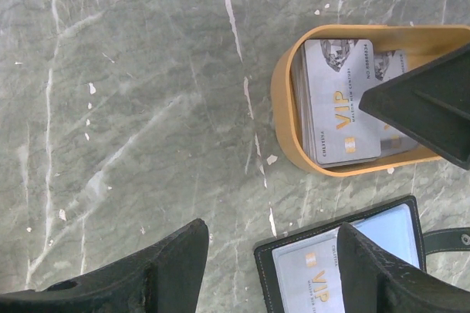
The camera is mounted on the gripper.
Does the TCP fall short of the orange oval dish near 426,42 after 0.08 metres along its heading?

yes

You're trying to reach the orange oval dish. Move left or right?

right

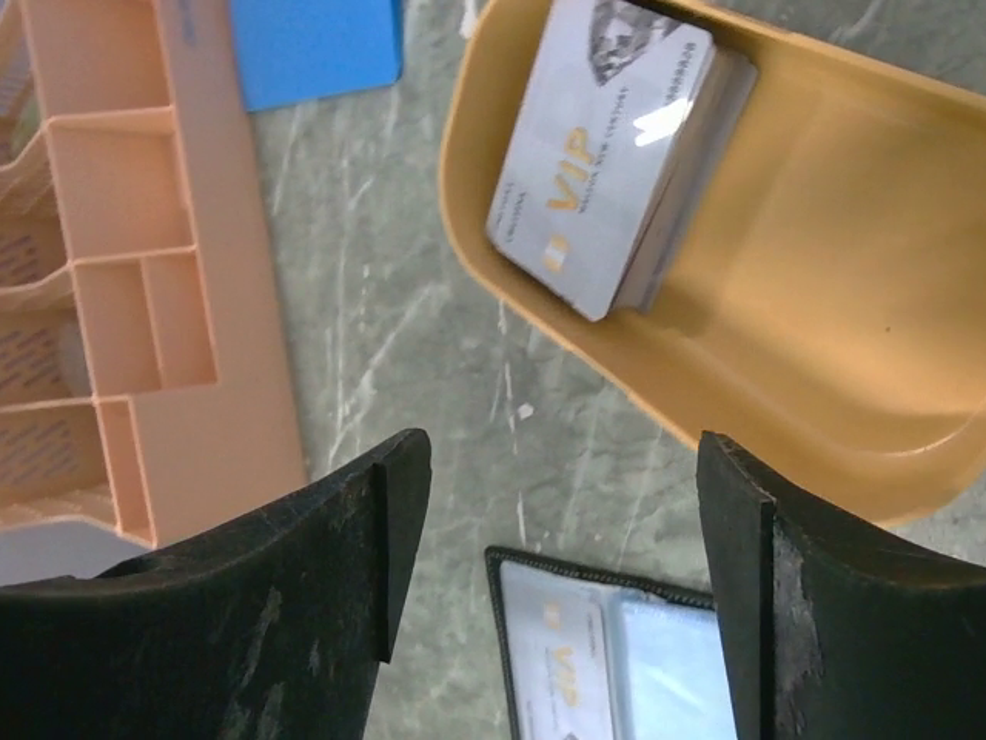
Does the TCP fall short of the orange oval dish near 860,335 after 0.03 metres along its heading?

yes

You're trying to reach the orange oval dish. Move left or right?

right

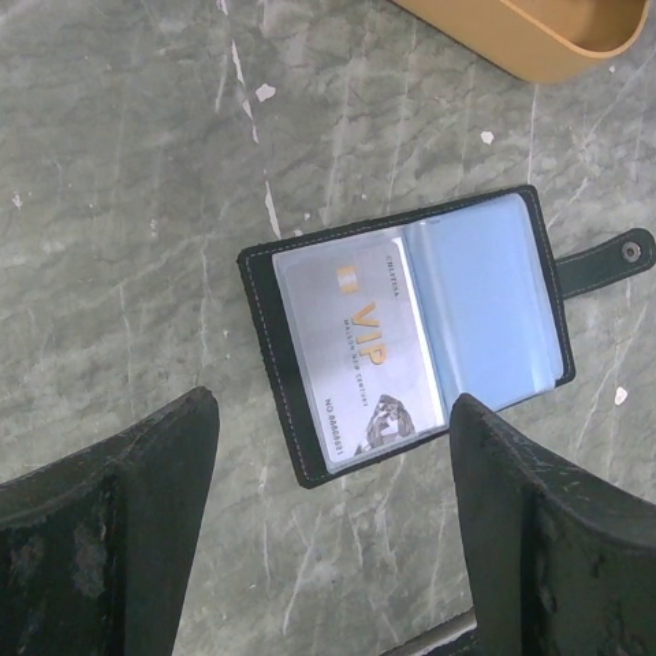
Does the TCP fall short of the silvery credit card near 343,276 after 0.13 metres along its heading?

no

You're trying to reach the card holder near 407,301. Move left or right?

right

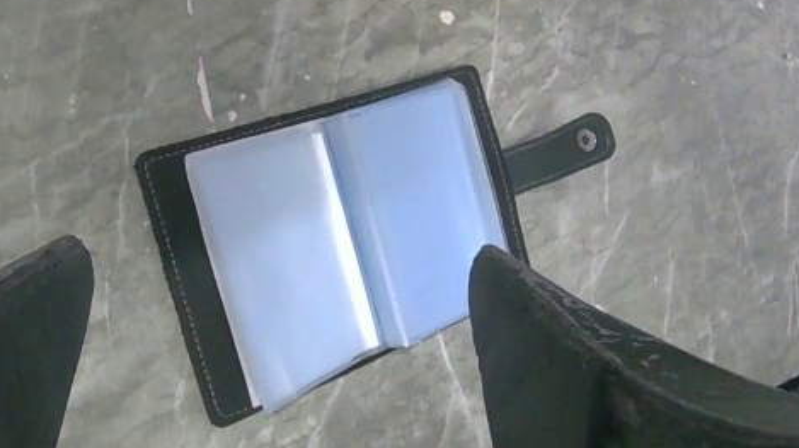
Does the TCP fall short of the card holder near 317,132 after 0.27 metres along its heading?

no

